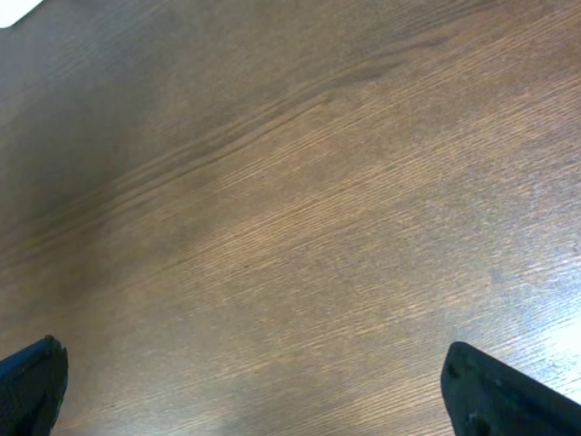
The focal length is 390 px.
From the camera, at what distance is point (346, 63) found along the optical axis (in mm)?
336

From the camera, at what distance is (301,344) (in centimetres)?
31.6

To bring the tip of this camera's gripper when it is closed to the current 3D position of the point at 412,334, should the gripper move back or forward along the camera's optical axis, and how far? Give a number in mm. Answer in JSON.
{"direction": "forward", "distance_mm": 205}

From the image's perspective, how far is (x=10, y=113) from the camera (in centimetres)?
41.7

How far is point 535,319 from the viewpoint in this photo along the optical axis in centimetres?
28.5

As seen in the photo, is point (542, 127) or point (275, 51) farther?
point (275, 51)

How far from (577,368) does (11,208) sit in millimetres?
521

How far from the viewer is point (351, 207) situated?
0.32 m

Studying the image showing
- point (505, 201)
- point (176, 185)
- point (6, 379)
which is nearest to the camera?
point (6, 379)

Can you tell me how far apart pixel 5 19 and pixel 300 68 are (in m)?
0.36

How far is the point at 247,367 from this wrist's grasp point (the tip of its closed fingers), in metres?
0.25

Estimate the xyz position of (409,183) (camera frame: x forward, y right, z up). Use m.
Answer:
(0.313, 0.091, 0.027)

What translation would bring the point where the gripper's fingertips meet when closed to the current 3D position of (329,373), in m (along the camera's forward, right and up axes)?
(0.215, 0.039, -0.086)

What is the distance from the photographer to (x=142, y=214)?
36.2cm

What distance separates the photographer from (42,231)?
1.270 feet

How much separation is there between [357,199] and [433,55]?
0.13m

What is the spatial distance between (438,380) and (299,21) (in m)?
0.31

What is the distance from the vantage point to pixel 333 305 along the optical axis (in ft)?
1.03

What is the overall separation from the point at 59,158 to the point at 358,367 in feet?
1.17

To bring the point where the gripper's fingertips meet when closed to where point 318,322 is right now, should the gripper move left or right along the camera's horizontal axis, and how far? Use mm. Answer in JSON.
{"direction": "right", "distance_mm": 31}

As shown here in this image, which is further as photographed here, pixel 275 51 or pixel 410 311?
pixel 275 51

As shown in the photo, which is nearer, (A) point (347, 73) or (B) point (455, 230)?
(B) point (455, 230)

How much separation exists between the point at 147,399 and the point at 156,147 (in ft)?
0.76

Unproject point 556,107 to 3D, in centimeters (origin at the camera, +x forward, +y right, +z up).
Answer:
(29.8, 18.9, 7.9)

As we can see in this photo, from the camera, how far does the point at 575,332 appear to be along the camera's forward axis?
279mm

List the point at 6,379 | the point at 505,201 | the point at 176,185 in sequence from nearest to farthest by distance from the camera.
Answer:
1. the point at 6,379
2. the point at 505,201
3. the point at 176,185

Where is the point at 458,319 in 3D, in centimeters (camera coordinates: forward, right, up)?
(29.5, 12.0, -7.3)
